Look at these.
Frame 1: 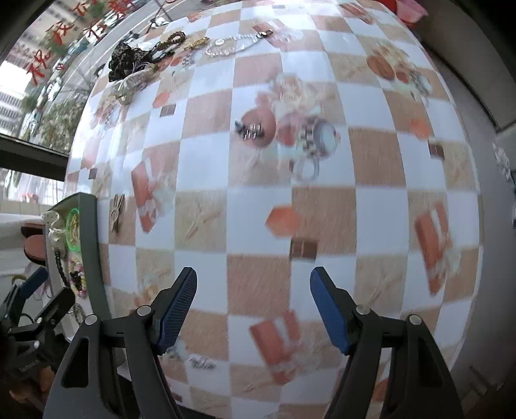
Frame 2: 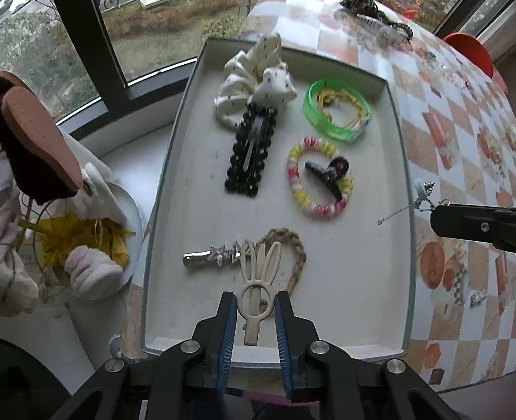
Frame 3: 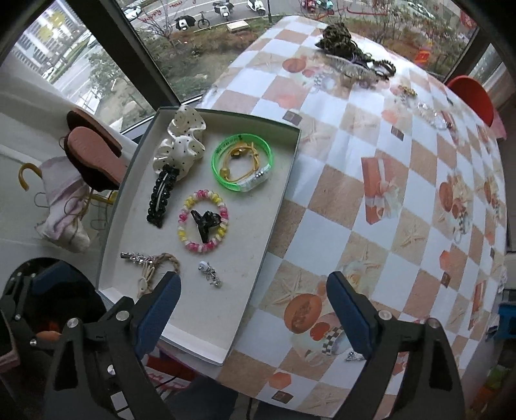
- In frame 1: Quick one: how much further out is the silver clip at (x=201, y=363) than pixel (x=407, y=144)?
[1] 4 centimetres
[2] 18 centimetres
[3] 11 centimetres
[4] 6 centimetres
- [1] 4 centimetres
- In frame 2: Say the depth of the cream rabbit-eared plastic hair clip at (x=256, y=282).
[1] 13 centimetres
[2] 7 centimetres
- [1] 13 centimetres
